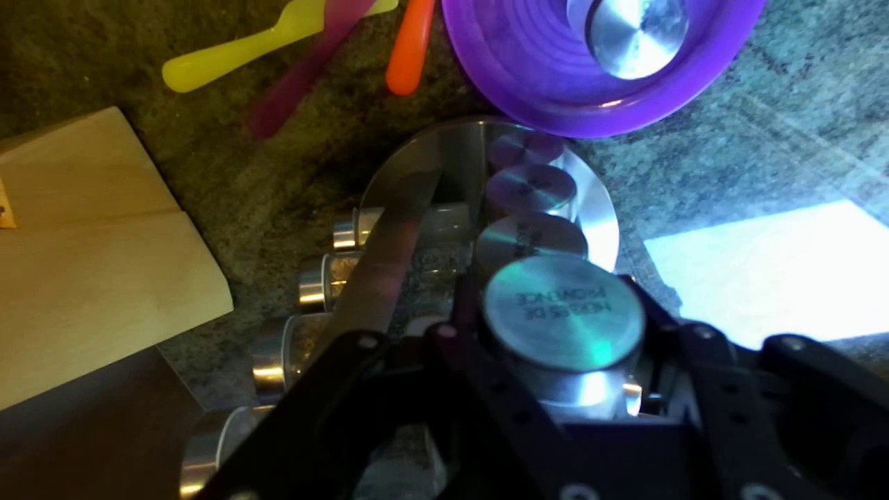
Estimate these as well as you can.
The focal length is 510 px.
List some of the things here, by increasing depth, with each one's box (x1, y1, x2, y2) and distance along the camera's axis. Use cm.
- wooden board: [0, 212, 232, 408]; 30.1 cm
- purple plastic plate: [442, 0, 765, 138]; 33.0 cm
- yellow plastic utensil: [162, 0, 398, 92]; 33.2 cm
- orange plastic utensil: [386, 0, 436, 96]; 33.5 cm
- pink plastic utensil: [247, 0, 374, 139]; 36.6 cm

